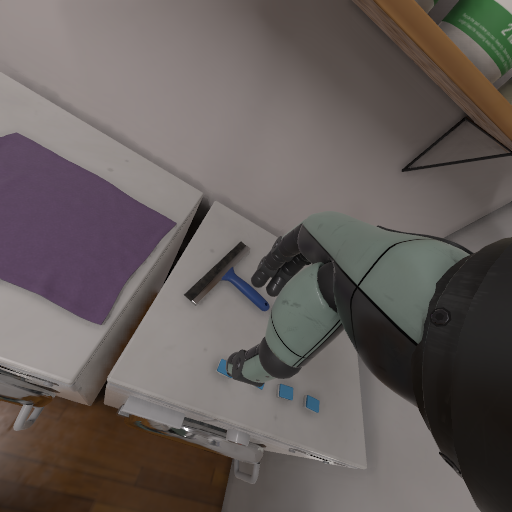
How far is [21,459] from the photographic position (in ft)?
2.636

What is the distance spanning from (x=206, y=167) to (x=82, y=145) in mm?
324

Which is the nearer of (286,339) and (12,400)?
(286,339)

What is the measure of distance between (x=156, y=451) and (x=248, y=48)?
1.449 meters

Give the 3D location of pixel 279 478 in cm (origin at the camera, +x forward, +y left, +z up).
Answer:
(79.9, -8.3, -78.7)

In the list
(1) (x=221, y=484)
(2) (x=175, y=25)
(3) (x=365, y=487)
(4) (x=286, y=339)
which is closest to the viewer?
(4) (x=286, y=339)

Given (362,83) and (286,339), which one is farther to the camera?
(362,83)

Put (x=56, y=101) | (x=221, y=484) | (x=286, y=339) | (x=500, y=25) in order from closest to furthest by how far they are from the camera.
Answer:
(x=286, y=339) → (x=500, y=25) → (x=56, y=101) → (x=221, y=484)

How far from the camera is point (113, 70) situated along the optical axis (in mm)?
566

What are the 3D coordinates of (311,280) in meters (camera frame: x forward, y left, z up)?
(0.089, -0.022, -0.010)

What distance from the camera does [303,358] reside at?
97 mm

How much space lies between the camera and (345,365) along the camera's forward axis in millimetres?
647

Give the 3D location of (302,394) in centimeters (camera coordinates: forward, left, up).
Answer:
(53.6, -11.0, -32.8)

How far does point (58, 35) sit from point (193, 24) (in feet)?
1.141

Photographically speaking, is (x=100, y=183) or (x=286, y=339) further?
(x=100, y=183)

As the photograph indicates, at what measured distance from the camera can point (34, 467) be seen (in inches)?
31.81

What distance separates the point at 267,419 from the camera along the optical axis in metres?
0.469

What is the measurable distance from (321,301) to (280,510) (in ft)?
3.407

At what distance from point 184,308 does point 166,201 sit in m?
0.317

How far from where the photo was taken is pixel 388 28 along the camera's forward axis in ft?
1.126

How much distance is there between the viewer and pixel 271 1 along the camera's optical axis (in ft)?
1.397

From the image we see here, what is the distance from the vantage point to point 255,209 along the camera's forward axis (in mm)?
777

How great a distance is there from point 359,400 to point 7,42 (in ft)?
4.260
